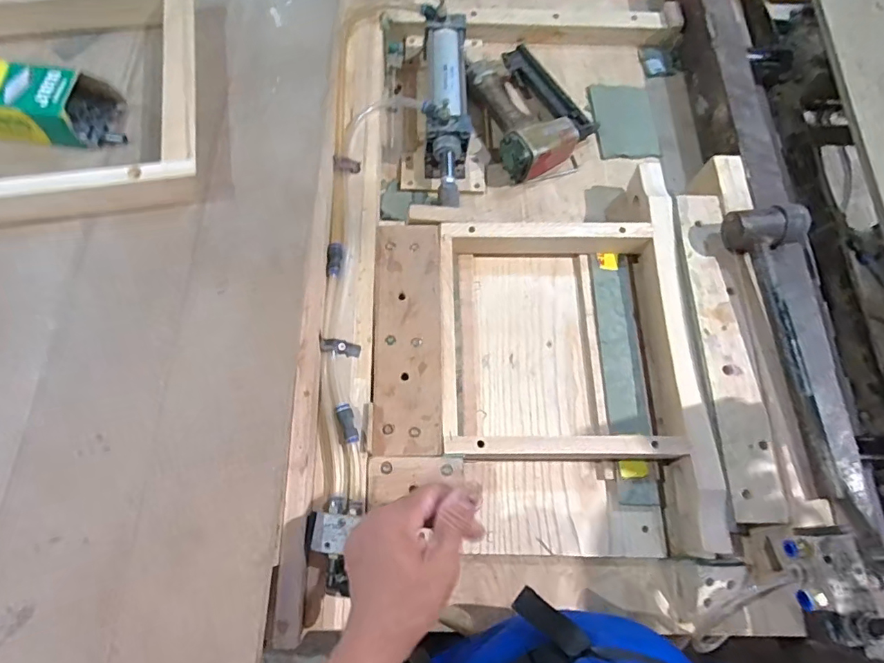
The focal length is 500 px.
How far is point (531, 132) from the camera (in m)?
0.714
